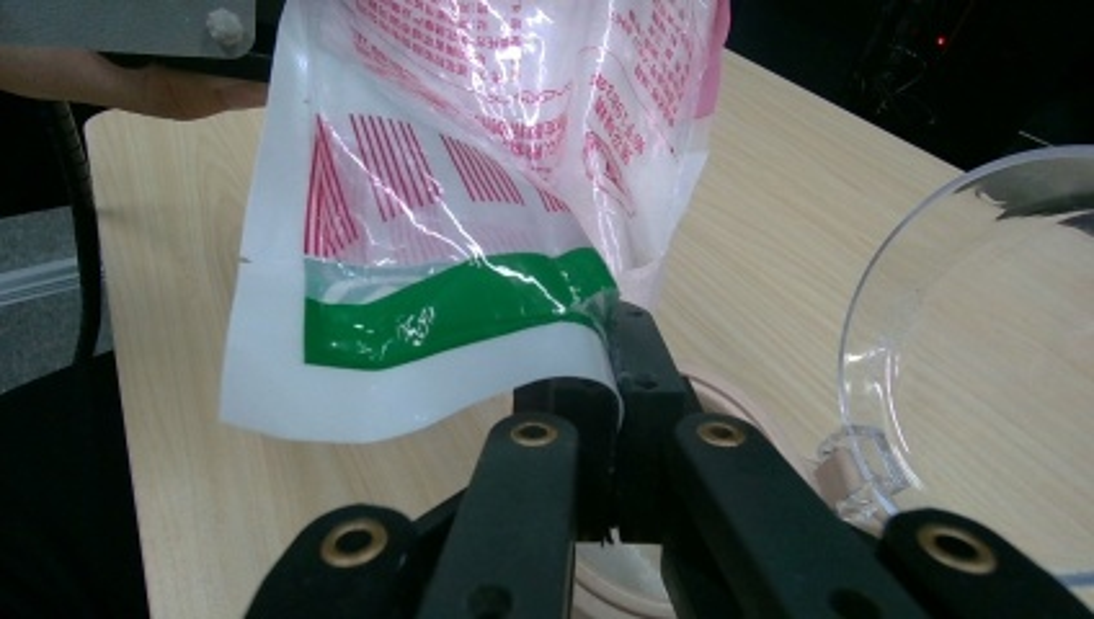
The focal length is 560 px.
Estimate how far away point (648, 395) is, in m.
0.082
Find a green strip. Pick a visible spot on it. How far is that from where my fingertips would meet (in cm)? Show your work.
Where the fingertips would meet: pixel (590, 341), depth ≈ 11.2 cm
Green strip: pixel (499, 295), depth ≈ 9.1 cm
Forward = object depth − fingertip depth = 9.1 − 11.2 = -2.1 cm
Right of the fingertips ≈ -1.6 cm
Down from the fingertips ≈ -0.9 cm
Total distance = √(forward² + right² + down²) = √((-2.1)² + (-1.6)² + (-0.9)²) = 2.8 cm
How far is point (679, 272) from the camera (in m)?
0.343
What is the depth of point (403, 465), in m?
0.239
